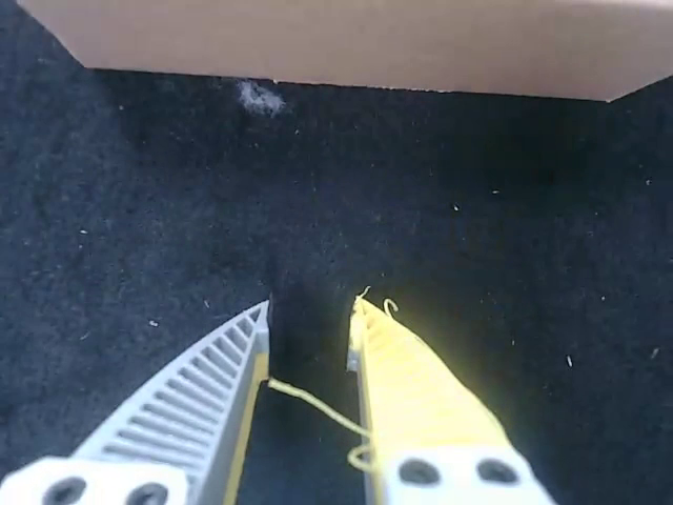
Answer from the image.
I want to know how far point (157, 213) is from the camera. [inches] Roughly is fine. It's 6 in away.
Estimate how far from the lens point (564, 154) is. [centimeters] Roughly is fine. Looks like 17 cm.
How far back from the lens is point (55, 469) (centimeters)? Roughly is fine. 7 cm or so.
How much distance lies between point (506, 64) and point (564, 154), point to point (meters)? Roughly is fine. They're about 0.04 m apart.
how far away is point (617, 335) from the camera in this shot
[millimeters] Its depth is about 165 mm.
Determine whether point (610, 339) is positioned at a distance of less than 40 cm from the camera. Yes
